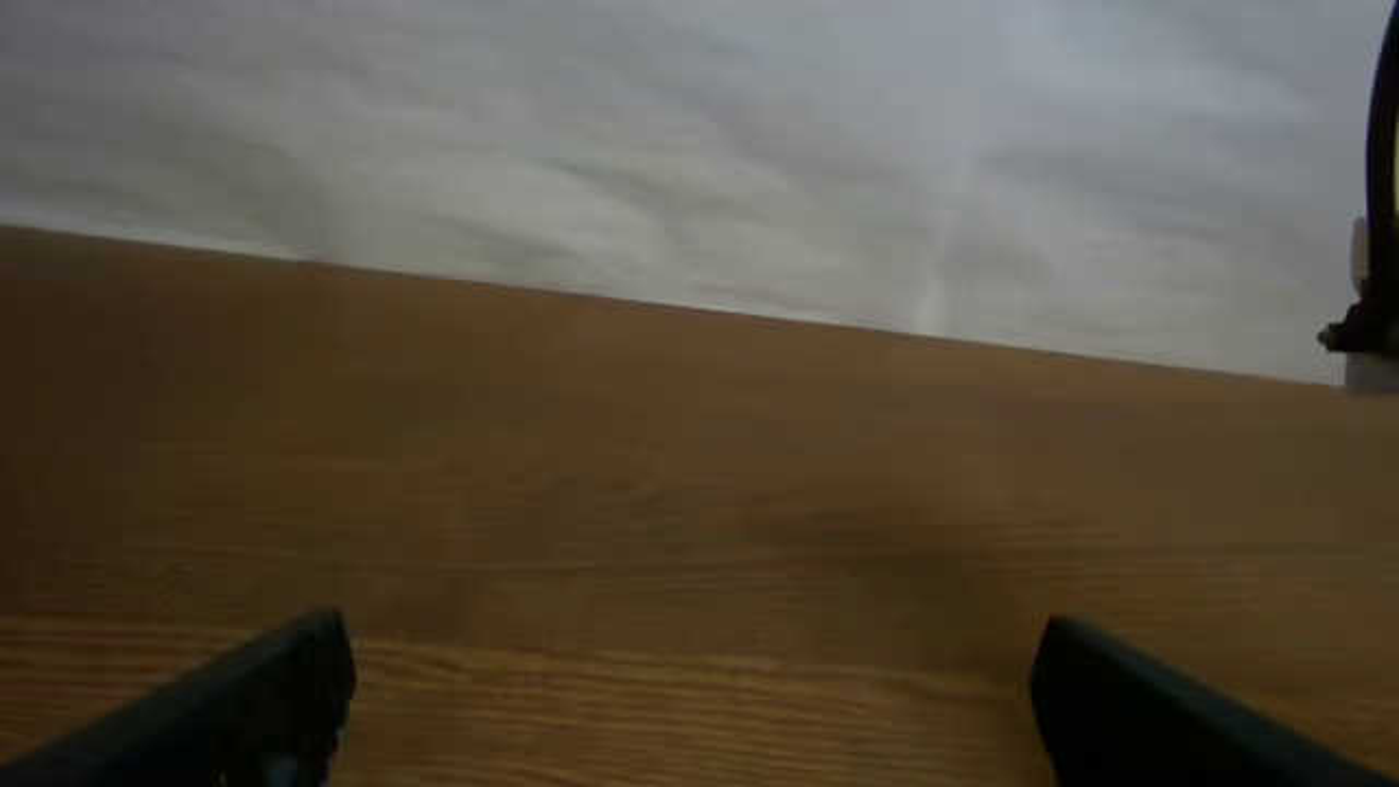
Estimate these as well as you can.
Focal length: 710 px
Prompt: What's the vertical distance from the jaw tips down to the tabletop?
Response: approx. 173 millimetres

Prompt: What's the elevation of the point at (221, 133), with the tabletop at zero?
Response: approx. 101 millimetres

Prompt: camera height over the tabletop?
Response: approx. 252 millimetres

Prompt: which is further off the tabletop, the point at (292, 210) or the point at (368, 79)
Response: the point at (368, 79)

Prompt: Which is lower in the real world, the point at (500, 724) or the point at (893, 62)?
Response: the point at (500, 724)

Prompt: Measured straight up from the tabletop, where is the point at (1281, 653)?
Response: approx. 0 millimetres

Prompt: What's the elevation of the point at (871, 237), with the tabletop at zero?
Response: approx. 85 millimetres

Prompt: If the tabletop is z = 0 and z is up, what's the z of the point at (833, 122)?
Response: approx. 172 millimetres

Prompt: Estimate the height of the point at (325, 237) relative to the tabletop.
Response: approx. 24 millimetres

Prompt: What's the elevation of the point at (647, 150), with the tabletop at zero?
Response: approx. 131 millimetres

